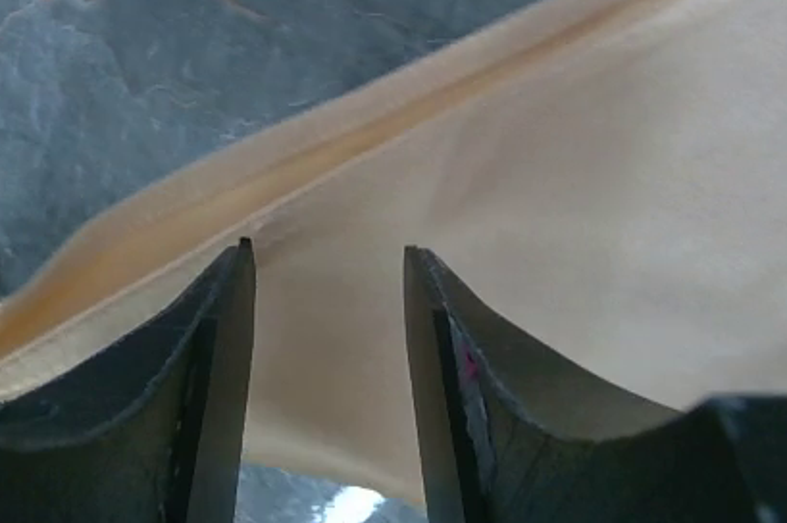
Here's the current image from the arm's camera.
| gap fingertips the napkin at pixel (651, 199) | 0.075 meters |
